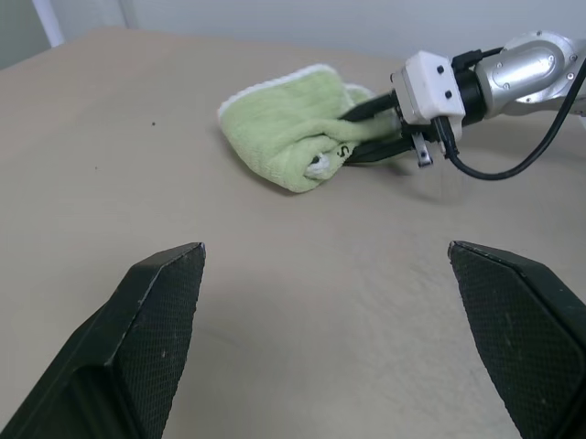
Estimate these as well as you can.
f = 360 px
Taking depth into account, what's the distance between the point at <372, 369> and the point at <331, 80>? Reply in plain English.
Somewhere around 265 mm.

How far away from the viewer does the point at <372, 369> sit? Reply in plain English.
It's 189 mm away.

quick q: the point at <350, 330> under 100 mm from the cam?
no

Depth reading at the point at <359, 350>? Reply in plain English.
196 mm or so.

